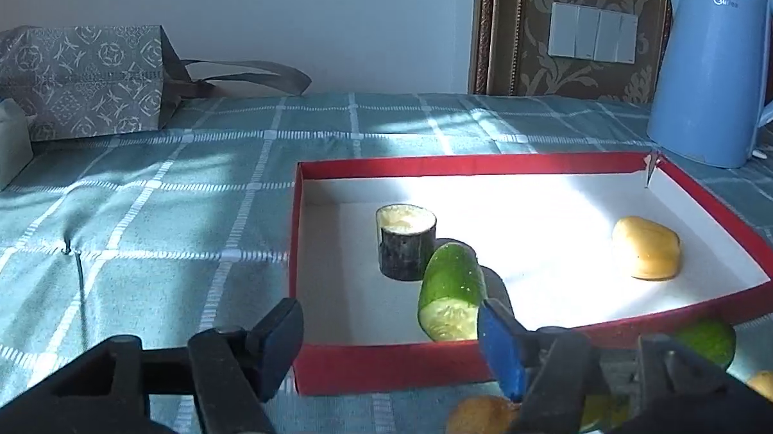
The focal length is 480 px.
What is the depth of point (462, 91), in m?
0.749
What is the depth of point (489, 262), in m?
0.298
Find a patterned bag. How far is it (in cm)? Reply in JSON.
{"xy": [80, 80], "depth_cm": 44.5}
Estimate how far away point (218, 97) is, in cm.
60.3
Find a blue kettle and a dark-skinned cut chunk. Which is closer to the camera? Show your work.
Blue kettle: pixel (715, 67), depth ≈ 46.2 cm
Dark-skinned cut chunk: pixel (405, 250), depth ≈ 26.7 cm
Comparison: 26.7 < 46.2
Closer: dark-skinned cut chunk
